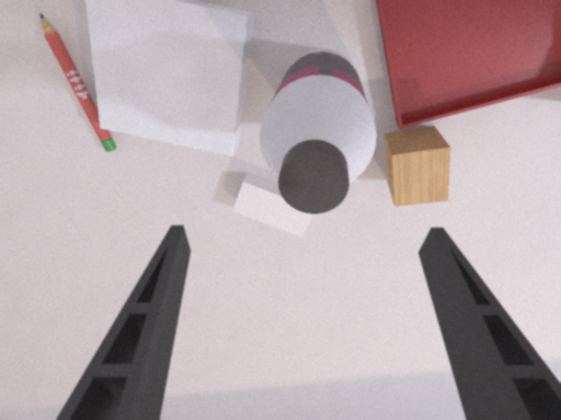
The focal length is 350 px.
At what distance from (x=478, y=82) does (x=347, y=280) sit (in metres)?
0.225

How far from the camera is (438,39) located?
0.806 feet

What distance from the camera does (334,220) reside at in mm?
342

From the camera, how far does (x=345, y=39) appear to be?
255 mm

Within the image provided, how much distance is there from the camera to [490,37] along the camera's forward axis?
9.50 inches

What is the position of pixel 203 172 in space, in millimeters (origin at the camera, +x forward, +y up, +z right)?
(330, 36, -73)

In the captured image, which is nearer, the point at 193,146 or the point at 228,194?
the point at 193,146

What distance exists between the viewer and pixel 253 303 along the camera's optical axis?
0.420 metres

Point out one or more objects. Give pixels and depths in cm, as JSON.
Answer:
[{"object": "pen", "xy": [77, 83], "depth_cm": 28.7}, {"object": "block", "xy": [418, 166], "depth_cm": 25.4}, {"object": "box", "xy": [171, 70], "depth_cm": 25.6}, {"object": "bottle", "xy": [318, 123], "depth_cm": 15.7}, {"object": "tray", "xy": [467, 54], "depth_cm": 24.8}]

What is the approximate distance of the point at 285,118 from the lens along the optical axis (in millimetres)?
166

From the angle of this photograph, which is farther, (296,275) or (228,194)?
(296,275)

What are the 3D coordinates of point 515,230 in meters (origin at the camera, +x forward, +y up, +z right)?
(0.324, -0.019, 0.219)

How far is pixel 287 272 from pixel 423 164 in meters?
0.195

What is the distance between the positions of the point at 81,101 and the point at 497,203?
37.4 cm

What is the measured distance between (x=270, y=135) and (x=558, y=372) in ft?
1.593

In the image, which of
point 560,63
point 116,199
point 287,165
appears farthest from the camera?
point 116,199

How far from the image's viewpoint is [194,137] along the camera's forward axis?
0.927 feet

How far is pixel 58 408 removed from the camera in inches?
24.94
